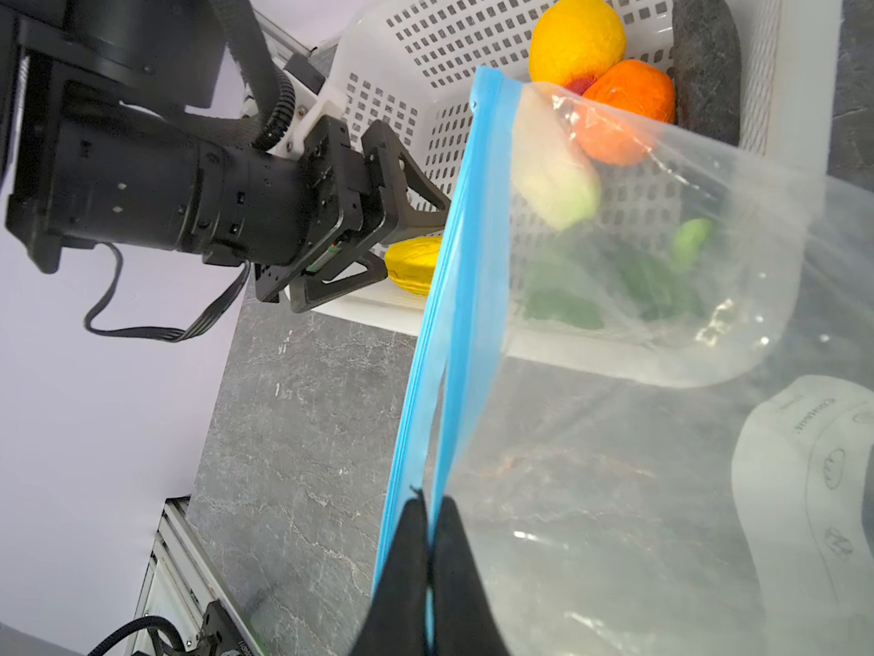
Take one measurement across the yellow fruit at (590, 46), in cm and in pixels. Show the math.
Real span ≈ 6.1 cm
Edges: (533, 30), (622, 55)
Span in the image = √((622 - 533)² + (55 - 30)²) = 92 px
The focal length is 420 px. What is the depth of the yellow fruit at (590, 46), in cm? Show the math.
Distance from the camera = focal length × real span / span in the image = 420 × 6.1 / 92 = 27.8 cm
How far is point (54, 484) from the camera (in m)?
0.58
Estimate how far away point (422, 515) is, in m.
0.08
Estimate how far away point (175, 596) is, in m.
0.58
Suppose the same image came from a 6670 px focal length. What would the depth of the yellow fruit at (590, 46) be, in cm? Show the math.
Distance from the camera = focal length × real span / span in the image = 6670 × 6.1 / 92 = 442.2 cm
